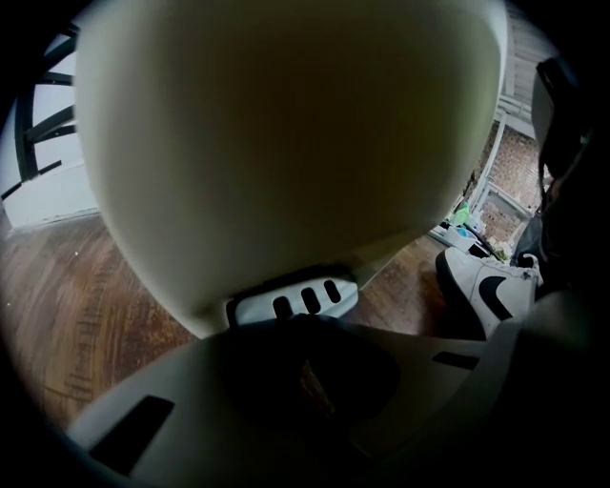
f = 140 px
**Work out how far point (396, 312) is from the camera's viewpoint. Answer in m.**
0.148 meters

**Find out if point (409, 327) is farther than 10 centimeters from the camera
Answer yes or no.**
yes

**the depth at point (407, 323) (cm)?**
13.7 centimeters

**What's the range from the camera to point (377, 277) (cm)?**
19.2 centimeters

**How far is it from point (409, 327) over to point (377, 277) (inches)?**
3.1 inches

